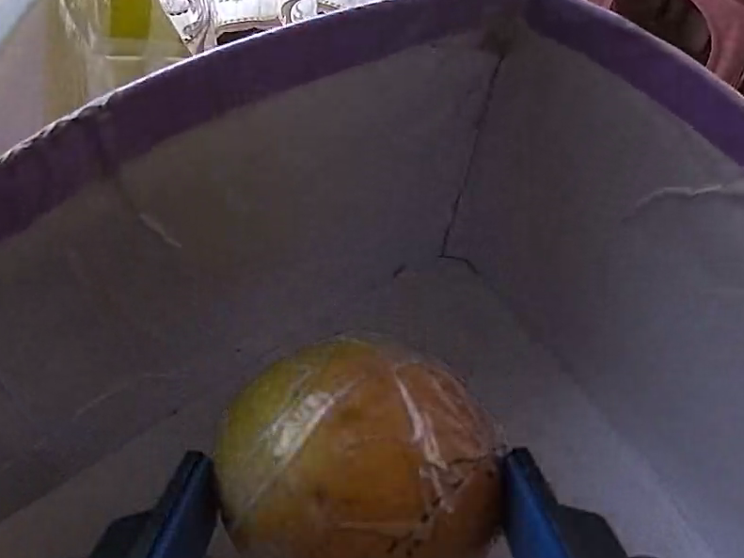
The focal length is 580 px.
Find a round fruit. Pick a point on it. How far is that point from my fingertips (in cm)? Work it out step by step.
Where the fingertips would meet: at (364, 478), depth ≈ 12.9 cm
Round fruit: at (354, 456), depth ≈ 10.1 cm
Forward = object depth - fingertip depth = 10.1 - 12.9 = -2.8 cm
Right of the fingertips ≈ -0.2 cm
Down from the fingertips ≈ -1.2 cm
Total distance = sqrt(forward^2 + right^2 + down^2) = sqrt((-2.8)^2 + (-0.2)^2 + (-1.2)^2) = 3.1 cm
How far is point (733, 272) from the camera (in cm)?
12.3
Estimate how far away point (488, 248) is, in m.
0.20
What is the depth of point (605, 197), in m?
0.14
